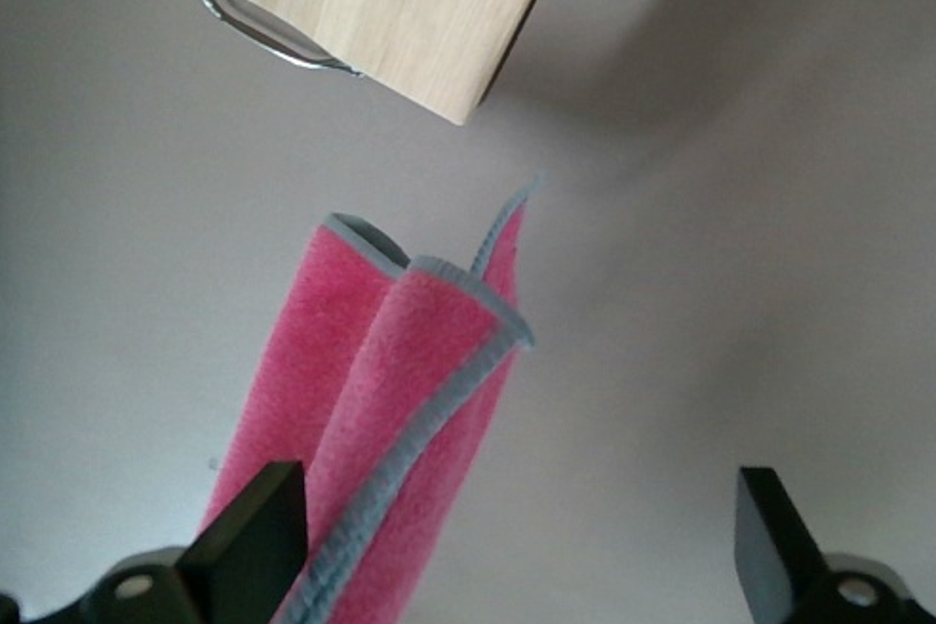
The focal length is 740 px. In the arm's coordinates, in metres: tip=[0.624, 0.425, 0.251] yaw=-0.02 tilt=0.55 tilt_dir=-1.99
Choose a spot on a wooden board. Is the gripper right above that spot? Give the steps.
Wooden board: pixel (429, 37)
Spot straight below the gripper: (664, 45)
Offset right in the picture ≈ -0.118 m
Offset up in the picture ≈ 0.001 m
Picture right, in the arm's axes = (cos(yaw), sin(yaw)) = (cos(-0.02), sin(-0.02)) = (1.000, -0.020)
Picture up, in the arm's axes = (-sin(yaw), cos(yaw)) = (0.020, 1.000)
Move = offset right * picture right + offset up * picture up = -0.118 * (1.000, -0.020) + 0.001 * (0.020, 1.000) = (-0.118, 0.003) m
Target = tip + move = (0.624, 0.425) + (-0.118, 0.003) = (0.506, 0.428) m
Distance to move = sqrt((-0.118)^2 + 0.003^2) = 0.118 m
Lined up (within 0.02 m)? 0.118 >= 0.02, so no
